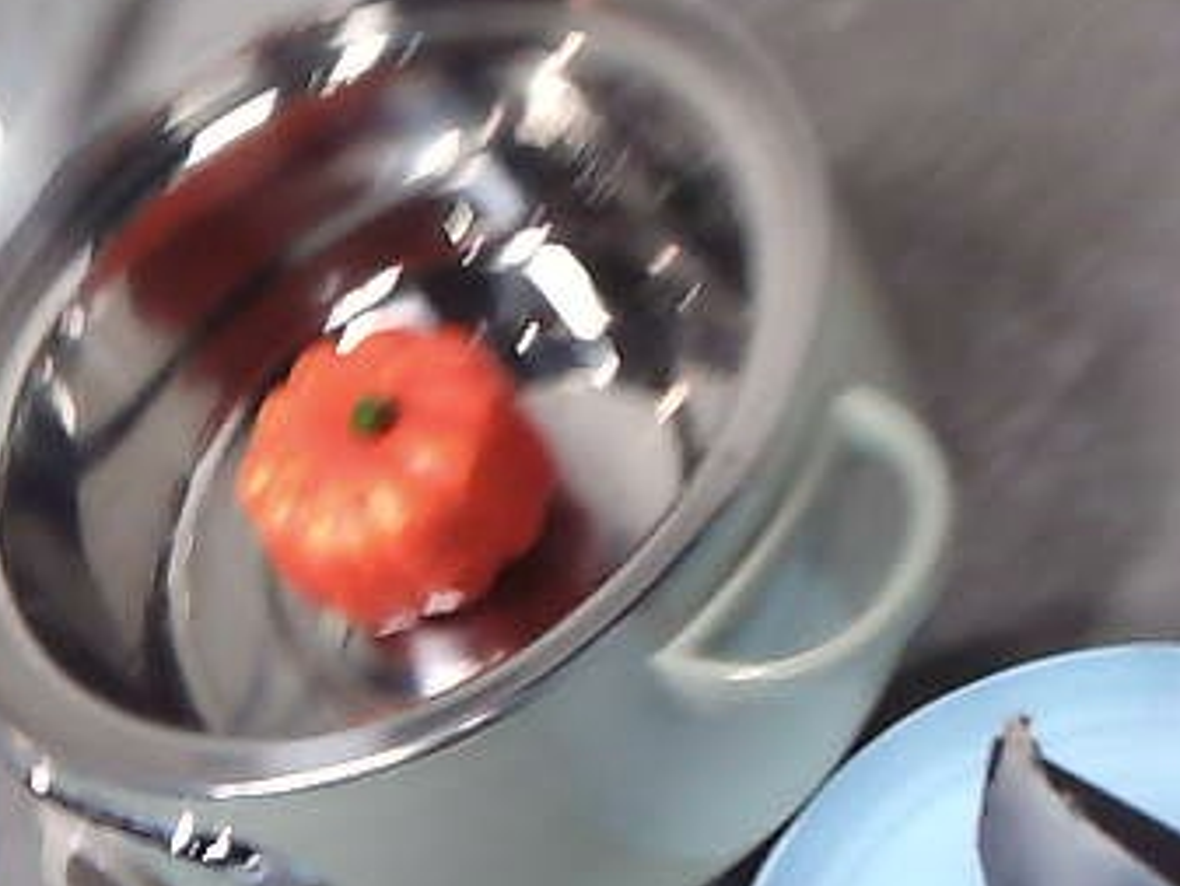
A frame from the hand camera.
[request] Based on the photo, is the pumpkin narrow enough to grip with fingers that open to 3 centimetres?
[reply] No.
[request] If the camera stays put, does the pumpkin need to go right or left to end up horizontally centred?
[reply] Right.
